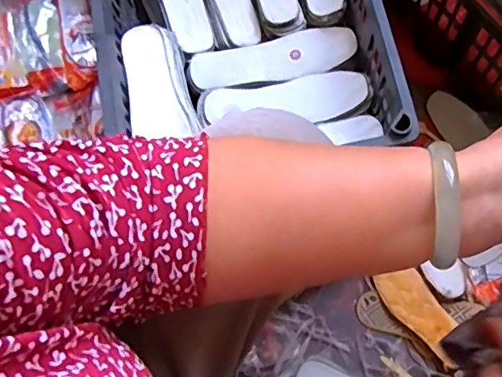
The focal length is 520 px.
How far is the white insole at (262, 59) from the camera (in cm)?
72.7
